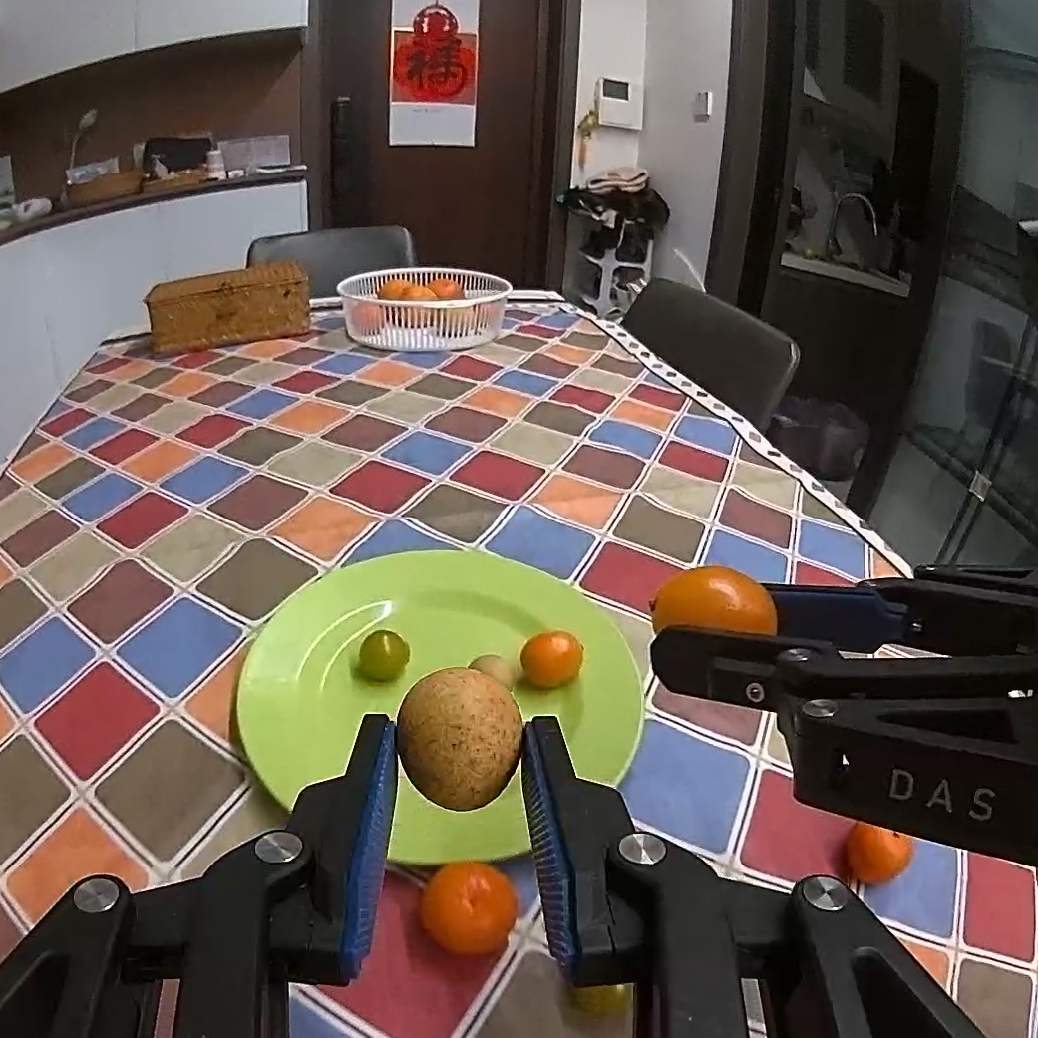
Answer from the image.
- the small orange fruit at column 553, row 659 to the mandarin at column 469, row 908 dist: 15.3 cm
- the green plate at column 317, row 679 to the green fruit at column 384, row 656 dist: 4.2 cm
- the checked tablecloth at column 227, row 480 to the wicker box at column 229, row 307 dist: 45.7 cm
- the speckled tan fruit at column 462, row 739 to the white basket at column 424, row 325 dist: 80.9 cm
- distance camera to the mandarin: 21.9 cm
